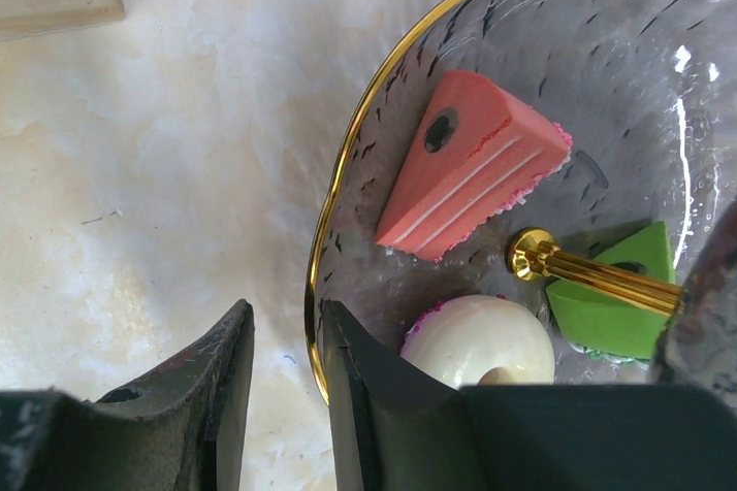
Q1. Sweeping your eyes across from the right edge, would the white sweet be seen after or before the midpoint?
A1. before

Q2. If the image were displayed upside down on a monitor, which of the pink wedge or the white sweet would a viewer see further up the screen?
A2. the white sweet

